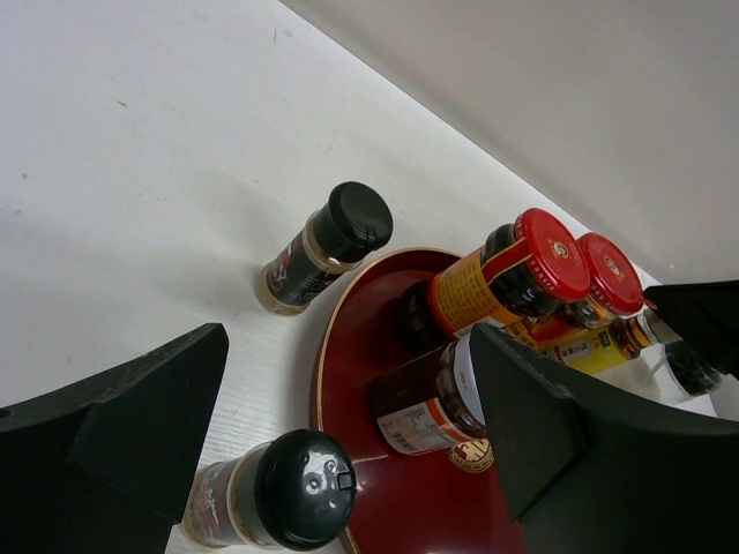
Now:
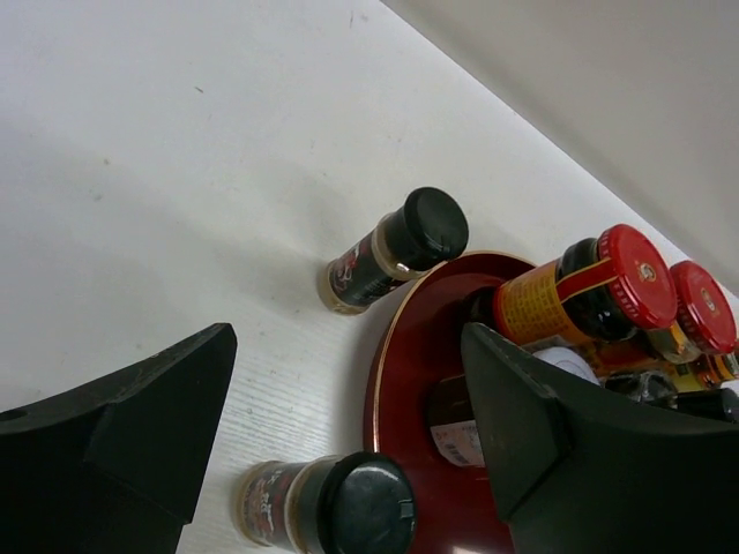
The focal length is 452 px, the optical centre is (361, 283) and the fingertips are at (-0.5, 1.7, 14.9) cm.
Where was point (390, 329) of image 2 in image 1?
[329, 325]
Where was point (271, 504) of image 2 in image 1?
[215, 498]
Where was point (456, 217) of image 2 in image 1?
[379, 207]
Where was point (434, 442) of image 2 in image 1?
[382, 433]
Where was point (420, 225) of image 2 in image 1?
[345, 218]
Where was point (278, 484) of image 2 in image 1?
[221, 477]
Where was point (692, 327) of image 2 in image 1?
[601, 294]
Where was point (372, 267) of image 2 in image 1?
[305, 263]
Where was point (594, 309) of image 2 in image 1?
[517, 289]
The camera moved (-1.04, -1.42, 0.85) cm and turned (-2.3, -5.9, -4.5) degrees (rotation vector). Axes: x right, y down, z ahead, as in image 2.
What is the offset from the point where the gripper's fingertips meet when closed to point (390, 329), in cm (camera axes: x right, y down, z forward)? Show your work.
Same point in image 1: (329, 325)
Lens distortion: small
Corrected for the turn = (329, 325) rotated by (2.3, 5.9, 4.5) degrees = (373, 306)
Shift in y = 306 − 329 = -23 px
Pixels from centre = 306 − 283 = 23 px
Depth = (focal length × move down − pixels from centre × move ahead) ÷ shift = (452 × (-1.42) − 23 × 0.85) ÷ (-23) = (-641.84 − 19.55) ÷ (-23) = -661.39 ÷ (-23) = 28.8 cm
Right of the camera = (x − centre x) × depth ÷ focal length = (390 − 361) × 28.8 ÷ 452 = 1.8 cm
Down from the camera = (y − centre y) × depth ÷ focal length = (329 − 283) × 28.8 ÷ 452 = 2.9 cm
From the fingertips = (right, down, depth) − fingertips = (1.8, 2.9, 28.8) − (-0.5, 1.7, 14.9) = (2.3, 1.2, 13.9) cm
Between the fingers? no
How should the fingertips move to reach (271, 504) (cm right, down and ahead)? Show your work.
Same point in image 1: (215, 498)
Lens distortion: small
Corrected for the turn = (215, 498) rotated by (2.3, 5.9, 4.5) degrees = (252, 461)
Shift in y = 461 − 504 = -43 px
Pixels from centre = 461 − 283 = 178 px
Depth = (focal length × move down − pixels from centre × move ahead) ÷ shift = (452 × (-1.42) − 178 × 0.85) ÷ (-43) = (-641.84 − 151.3) ÷ (-43) = -793.14 ÷ (-43) = 18.4 cm
Right of the camera = (x − centre x) × depth ÷ focal length = (271 − 361) × 18.4 ÷ 452 = -3.7 cm
Down from the camera = (y − centre y) × depth ÷ focal length = (504 − 283) × 18.4 ÷ 452 = 9.0 cm
From the fingertips = (right, down, depth) − fingertips = (-3.7, 9.0, 18.4) − (-0.5, 1.7, 14.9) = (-3.2, 7.3, 3.5) cm
Between the fingers? no
